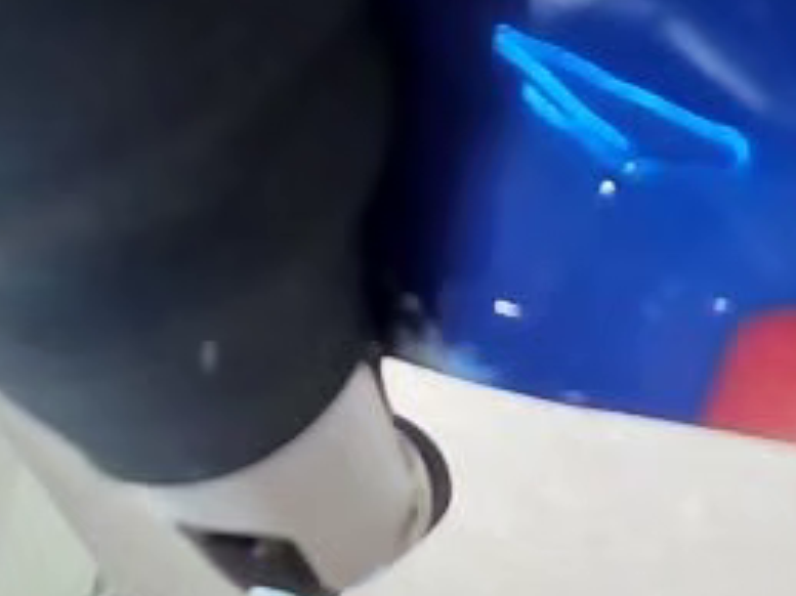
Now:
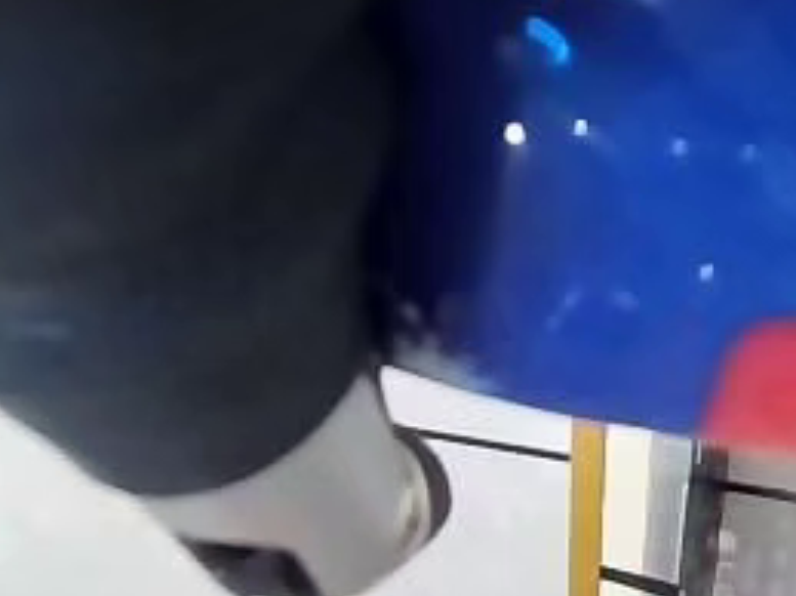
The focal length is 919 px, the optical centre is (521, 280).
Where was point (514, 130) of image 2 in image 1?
moved
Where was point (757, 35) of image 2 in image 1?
moved
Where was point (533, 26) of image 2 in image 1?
moved
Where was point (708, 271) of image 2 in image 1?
moved
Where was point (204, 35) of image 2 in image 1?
on the gripper
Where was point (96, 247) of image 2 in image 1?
on the gripper
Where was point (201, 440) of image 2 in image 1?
on the gripper
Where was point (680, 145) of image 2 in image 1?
moved
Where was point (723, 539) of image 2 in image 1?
out of view
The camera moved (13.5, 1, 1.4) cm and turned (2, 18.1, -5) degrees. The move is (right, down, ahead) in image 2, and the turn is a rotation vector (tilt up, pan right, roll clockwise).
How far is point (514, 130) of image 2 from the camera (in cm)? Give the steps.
Same point in image 1: it moved, so can't triangulate
Estimated depth ≈ 7.3 cm
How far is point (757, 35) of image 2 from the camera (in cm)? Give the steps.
Same point in image 1: it moved, so can't triangulate
Estimated depth ≈ 6.2 cm
